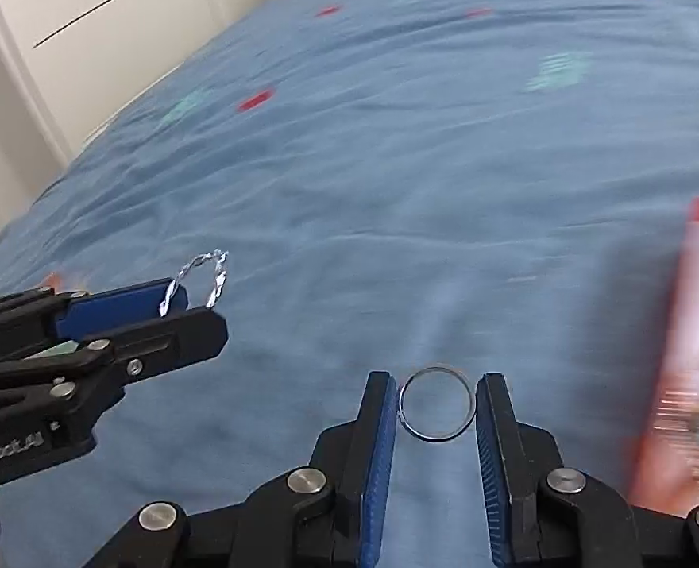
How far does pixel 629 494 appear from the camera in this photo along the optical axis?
0.162 m

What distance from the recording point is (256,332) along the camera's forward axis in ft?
0.998

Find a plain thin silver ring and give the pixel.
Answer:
(425,433)

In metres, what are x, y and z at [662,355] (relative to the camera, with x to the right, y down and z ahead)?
(0.145, 0.036, 0.195)

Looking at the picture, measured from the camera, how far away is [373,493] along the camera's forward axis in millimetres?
80

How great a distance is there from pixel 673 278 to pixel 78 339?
0.289m

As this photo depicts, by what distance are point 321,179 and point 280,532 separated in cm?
34.4

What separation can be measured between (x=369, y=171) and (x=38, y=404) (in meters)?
0.309

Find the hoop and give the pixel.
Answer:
[202, 276]

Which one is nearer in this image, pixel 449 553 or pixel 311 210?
pixel 449 553

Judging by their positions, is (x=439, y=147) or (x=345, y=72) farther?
(x=345, y=72)

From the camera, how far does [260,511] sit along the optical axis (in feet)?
0.230

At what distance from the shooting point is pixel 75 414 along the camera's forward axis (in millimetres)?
111

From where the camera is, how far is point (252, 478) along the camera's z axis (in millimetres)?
236

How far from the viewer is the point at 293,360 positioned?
276 mm

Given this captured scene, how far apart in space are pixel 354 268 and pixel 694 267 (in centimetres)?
19.6

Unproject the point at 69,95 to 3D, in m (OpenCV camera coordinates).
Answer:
(-0.778, -0.481, 1.097)

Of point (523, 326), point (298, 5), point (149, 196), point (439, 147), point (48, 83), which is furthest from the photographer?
point (48, 83)

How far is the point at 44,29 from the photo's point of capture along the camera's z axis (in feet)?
3.195
